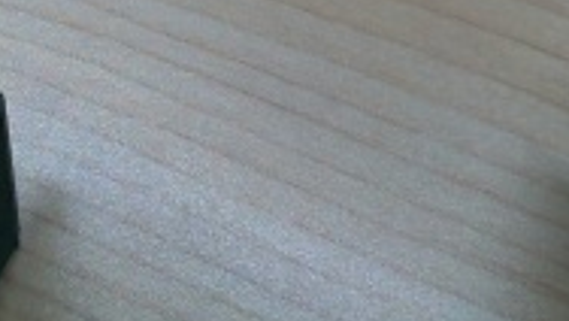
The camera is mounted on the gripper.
Find the distance between the surface at (413,71) and the camera. I need it in mm. A rough figure will do.
Answer: 113
Camera distance of the surface at (443,198), in mm? A rough figure will do.
Answer: 105
How far away does the surface at (289,56) sit from the point where this was shot, in mm? A rough figure will do.
Answer: 113
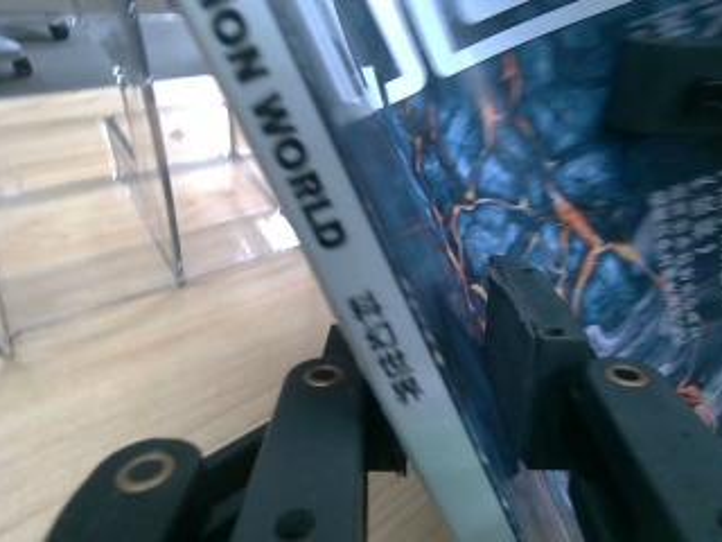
Find the distance between the surface at (50,459) and the camera. I need it in mm. A rough figure will do.
Answer: 198
Camera distance of the surface at (125,161), in mm? A rough figure will do.
Answer: 298
How far away does the surface at (62,455) sit from the point where this was shot, in mm? A rough figure will do.
Answer: 200
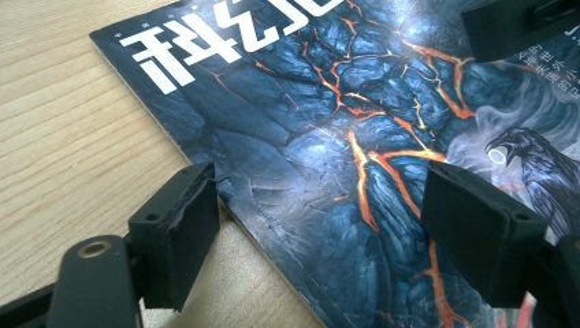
Find the distance between the surface at (22,235) and the camera. I need it in mm. A rough figure will do.
Answer: 97
Camera distance of the surface at (115,90), in mm? A rough figure will do.
Answer: 130
How far away does the surface at (487,217) sit from the point where this was shot, in mm? A rough figure will do.
Answer: 67
